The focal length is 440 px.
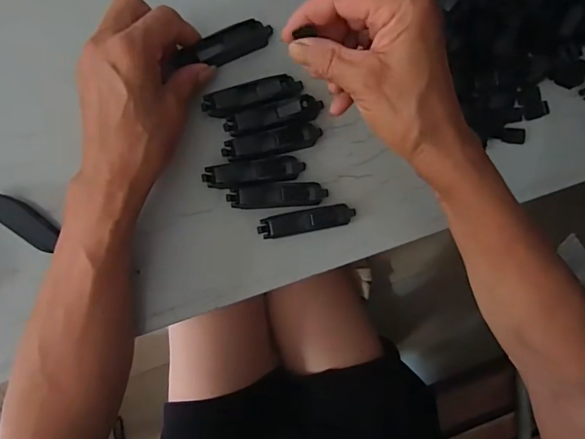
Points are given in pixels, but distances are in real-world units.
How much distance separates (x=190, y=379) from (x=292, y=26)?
13.12 inches

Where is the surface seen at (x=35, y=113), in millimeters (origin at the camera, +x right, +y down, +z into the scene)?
(-197, -79, 353)

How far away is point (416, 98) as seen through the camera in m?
0.24

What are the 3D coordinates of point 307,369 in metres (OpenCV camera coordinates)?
(0.017, 0.164, 0.471)

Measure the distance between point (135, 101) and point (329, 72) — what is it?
120 mm

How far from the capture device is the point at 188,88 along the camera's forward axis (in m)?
0.32

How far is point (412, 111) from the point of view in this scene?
241 mm

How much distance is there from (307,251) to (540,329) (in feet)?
0.56

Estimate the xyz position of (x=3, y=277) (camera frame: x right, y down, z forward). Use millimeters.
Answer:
(-218, 45, 340)

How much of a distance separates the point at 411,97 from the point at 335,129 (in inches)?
4.77

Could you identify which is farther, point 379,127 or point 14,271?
point 14,271

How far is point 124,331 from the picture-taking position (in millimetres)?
317

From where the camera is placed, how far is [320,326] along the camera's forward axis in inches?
18.56

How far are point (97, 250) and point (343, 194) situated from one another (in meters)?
0.18

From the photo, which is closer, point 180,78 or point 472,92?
point 180,78

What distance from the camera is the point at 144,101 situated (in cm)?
28.3

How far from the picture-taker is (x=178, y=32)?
1.004 feet

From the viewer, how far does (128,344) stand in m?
0.33

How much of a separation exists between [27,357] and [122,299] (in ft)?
0.23

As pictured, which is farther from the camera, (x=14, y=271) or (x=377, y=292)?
(x=377, y=292)

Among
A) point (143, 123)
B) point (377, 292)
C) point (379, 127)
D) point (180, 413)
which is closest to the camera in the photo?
point (379, 127)

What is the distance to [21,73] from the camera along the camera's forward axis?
1.148 ft

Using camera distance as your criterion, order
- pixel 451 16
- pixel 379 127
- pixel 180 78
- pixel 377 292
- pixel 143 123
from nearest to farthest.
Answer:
pixel 379 127 < pixel 143 123 < pixel 180 78 < pixel 451 16 < pixel 377 292
